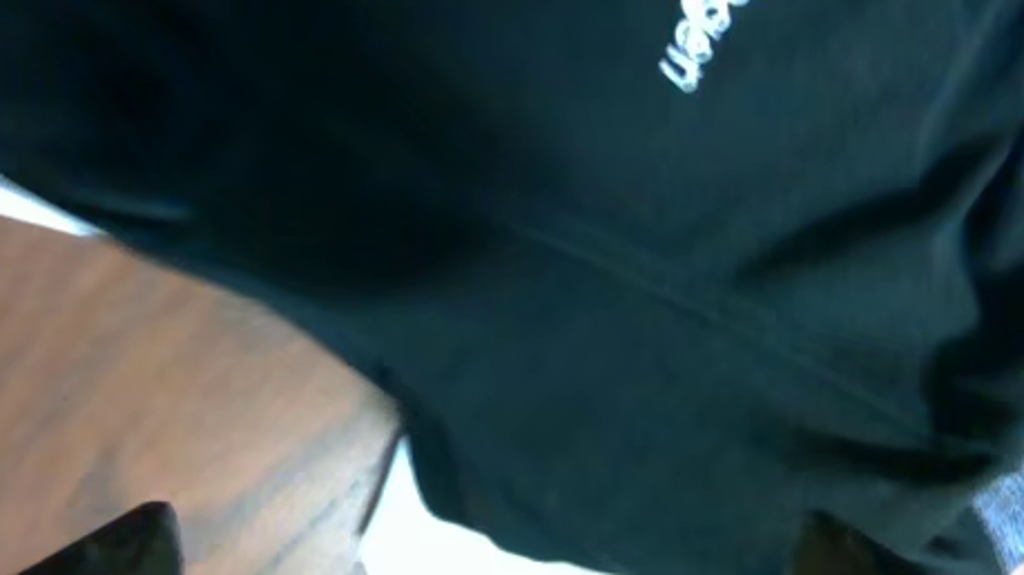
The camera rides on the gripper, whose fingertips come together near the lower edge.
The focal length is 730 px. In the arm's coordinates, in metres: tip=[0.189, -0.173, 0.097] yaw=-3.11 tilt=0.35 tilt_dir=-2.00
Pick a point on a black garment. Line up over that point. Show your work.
Black garment: pixel (692, 299)
Going straight down, the gripper lands at: (428, 396)
Gap right in the picture ≈ 0.066 m
Gap up in the picture ≈ 0.024 m
Picture right, in the arm's axes = (cos(yaw), sin(yaw)) = (cos(-3.11), sin(-3.11)) = (-1.000, -0.032)
Picture up, in the arm's axes = (-sin(yaw), cos(yaw)) = (0.032, -1.000)
Move = gap right · picture right + gap up · picture up = 0.066 · (-1.000, -0.032) + 0.024 · (0.032, -1.000) = (-0.065, -0.026) m
Target = tip + move = (0.189, -0.173) + (-0.065, -0.026) = (0.124, -0.199) m
Distance to move = √((-0.065)² + (-0.026)²) = 0.070 m
Already lined up (within 0.02 m)? 0.070 ≥ 0.02, so no
